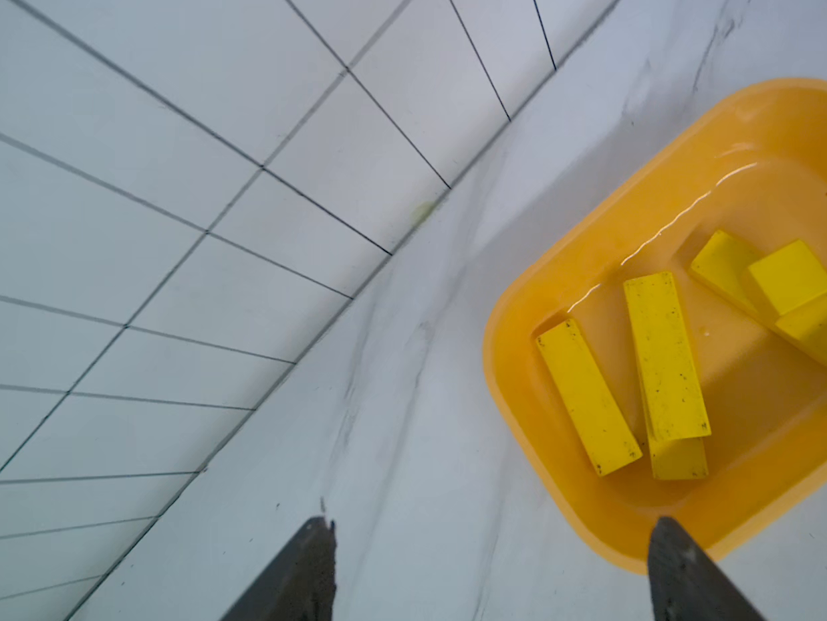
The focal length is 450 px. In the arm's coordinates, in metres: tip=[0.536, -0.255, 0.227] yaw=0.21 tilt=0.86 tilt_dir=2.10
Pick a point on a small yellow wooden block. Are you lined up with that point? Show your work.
Small yellow wooden block: pixel (598, 419)
Where the gripper would land, going straight down: (590, 479)
Offset right in the image ≈ 0.006 m
Offset up in the image ≈ 0.032 m
Image right, in the arm's axes = (cos(yaw), sin(yaw)) = (cos(0.21), sin(0.21)) = (0.978, 0.208)
Image up, in the arm's axes = (-sin(yaw), cos(yaw)) = (-0.208, 0.978)
Move = offset right * image right + offset up * image up = 0.006 * (0.978, 0.208) + 0.032 * (-0.208, 0.978) = (-0.001, 0.033) m
New position = tip + move = (0.536, -0.255) + (-0.001, 0.033) = (0.535, -0.222) m
Distance to move = sqrt((-0.001)^2 + 0.033^2) = 0.033 m
Lined up (within 0.02 m)? 0.033 >= 0.02, so no
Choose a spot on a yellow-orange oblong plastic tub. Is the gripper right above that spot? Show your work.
Yellow-orange oblong plastic tub: pixel (798, 162)
Where the gripper would land, going straight down: (590, 479)
Offset right in the image ≈ 0.142 m
Offset up in the image ≈ 0.177 m
Image right, in the arm's axes = (cos(yaw), sin(yaw)) = (cos(0.21), sin(0.21)) = (0.978, 0.208)
Image up, in the arm's axes = (-sin(yaw), cos(yaw)) = (-0.208, 0.978)
Move = offset right * image right + offset up * image up = 0.142 * (0.978, 0.208) + 0.177 * (-0.208, 0.978) = (0.102, 0.203) m
New position = tip + move = (0.536, -0.255) + (0.102, 0.203) = (0.638, -0.052) m
Distance to move = sqrt(0.102^2 + 0.203^2) = 0.227 m
Lined up (within 0.02 m)? 0.227 >= 0.02, so no
